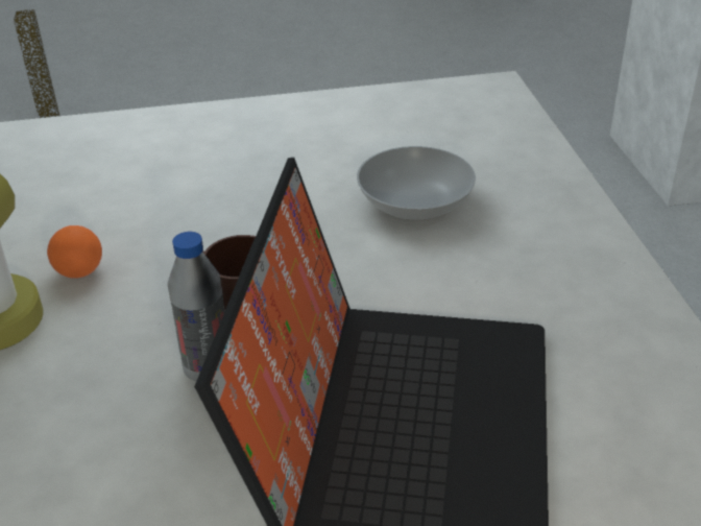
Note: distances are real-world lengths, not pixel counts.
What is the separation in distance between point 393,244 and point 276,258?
349 millimetres

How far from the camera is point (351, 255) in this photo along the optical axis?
1.19m

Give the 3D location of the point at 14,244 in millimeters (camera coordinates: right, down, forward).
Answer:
(-450, -24, 1229)

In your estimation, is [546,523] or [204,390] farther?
[546,523]

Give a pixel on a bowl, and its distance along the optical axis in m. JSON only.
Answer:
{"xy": [415, 182], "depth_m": 1.320}

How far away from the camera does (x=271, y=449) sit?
810 mm

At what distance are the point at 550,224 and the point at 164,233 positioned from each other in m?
0.52

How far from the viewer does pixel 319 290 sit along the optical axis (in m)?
0.99

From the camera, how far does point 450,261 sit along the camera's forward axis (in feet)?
3.86

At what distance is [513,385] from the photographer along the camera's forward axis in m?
0.98

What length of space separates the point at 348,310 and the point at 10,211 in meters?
0.40

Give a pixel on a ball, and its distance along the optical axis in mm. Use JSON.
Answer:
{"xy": [74, 252], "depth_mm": 1124}

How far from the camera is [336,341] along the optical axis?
1.02m

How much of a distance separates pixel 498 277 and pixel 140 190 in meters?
0.54

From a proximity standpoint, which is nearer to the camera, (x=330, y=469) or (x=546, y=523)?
(x=546, y=523)

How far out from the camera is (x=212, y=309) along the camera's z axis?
0.96 metres

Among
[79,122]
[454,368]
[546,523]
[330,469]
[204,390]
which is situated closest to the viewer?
[204,390]

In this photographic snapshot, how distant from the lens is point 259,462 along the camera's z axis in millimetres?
781

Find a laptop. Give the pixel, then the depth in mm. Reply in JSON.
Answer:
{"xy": [370, 396], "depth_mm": 971}

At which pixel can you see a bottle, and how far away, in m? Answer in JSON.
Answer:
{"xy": [194, 301], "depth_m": 0.943}

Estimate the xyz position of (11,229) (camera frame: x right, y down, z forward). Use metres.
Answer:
(-0.464, -0.046, 1.259)
